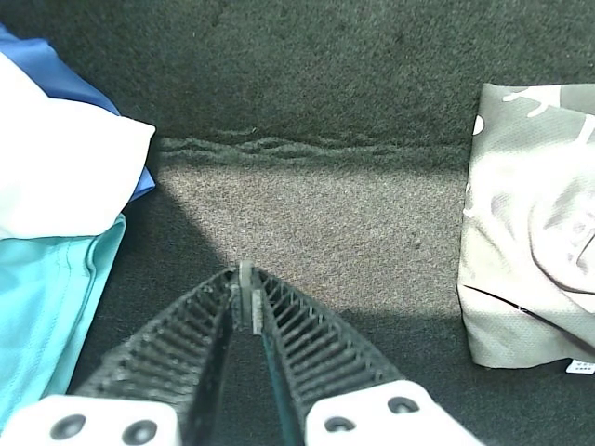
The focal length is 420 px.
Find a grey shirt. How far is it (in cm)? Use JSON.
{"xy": [530, 233], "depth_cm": 23.1}
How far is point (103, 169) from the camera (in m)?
0.21
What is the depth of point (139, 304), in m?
0.25
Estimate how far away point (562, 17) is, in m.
0.21
